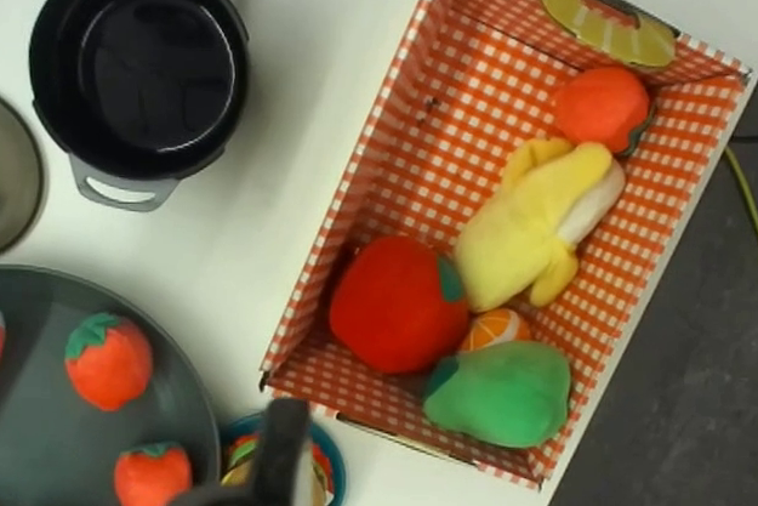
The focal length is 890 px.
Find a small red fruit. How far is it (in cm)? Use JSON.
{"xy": [602, 106], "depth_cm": 51.5}
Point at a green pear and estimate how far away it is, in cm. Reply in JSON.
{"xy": [508, 393], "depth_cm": 48.6}
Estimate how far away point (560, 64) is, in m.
0.549
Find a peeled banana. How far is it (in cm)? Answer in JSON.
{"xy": [520, 233], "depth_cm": 52.2}
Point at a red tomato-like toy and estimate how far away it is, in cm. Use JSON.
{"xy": [391, 302], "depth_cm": 50.5}
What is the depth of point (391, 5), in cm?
54.7
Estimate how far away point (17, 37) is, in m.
0.527
